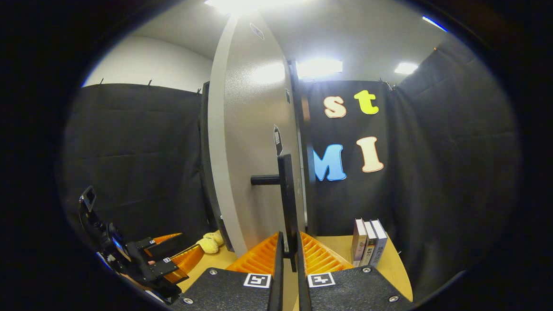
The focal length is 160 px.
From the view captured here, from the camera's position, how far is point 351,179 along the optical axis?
1010 mm

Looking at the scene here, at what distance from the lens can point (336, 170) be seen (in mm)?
1060

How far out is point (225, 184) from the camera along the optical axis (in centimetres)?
10.9

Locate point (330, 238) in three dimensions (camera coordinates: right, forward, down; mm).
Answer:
(297, 703, 528)

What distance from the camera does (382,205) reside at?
893mm

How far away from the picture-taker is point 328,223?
100.4 cm

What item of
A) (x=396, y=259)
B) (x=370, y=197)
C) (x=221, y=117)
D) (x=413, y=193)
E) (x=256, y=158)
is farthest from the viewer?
(x=370, y=197)

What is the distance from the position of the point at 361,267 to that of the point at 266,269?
0.06 m

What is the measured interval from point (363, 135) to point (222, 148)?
1.19 m

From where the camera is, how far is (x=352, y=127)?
1084 mm

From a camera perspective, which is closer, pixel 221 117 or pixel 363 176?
pixel 221 117

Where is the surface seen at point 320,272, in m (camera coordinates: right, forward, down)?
(0.024, 0.062, 0.078)

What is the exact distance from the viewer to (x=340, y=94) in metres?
1.17

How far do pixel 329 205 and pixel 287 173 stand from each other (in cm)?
106.5

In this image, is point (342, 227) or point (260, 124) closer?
point (260, 124)

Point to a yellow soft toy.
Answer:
(211, 242)

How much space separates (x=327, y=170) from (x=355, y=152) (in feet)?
0.88

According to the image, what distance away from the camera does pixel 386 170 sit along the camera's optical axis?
3.056ft

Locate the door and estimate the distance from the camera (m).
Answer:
(250, 156), 0.138 m
